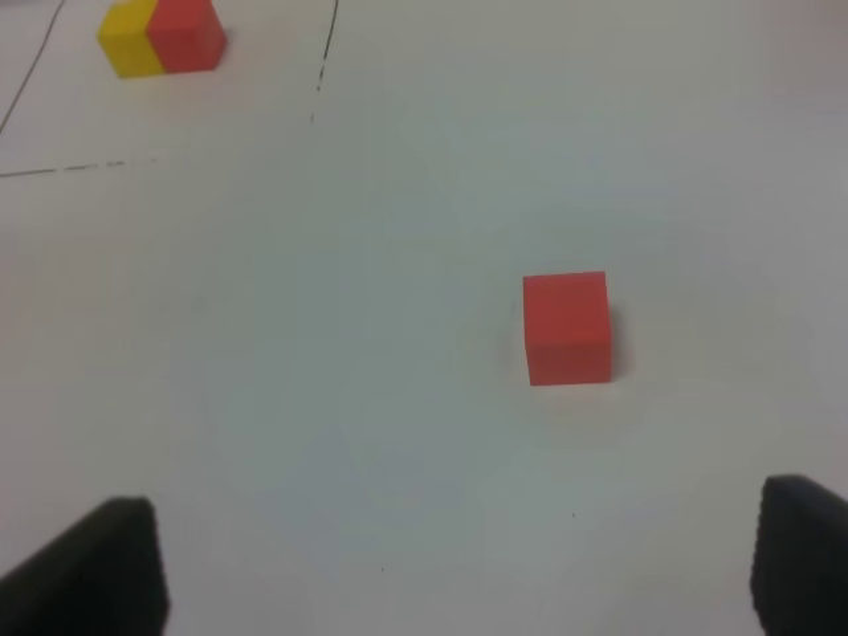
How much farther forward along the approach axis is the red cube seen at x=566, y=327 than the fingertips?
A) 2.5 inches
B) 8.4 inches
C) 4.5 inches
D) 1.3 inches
B
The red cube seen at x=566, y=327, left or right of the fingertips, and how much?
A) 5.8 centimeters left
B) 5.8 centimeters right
B
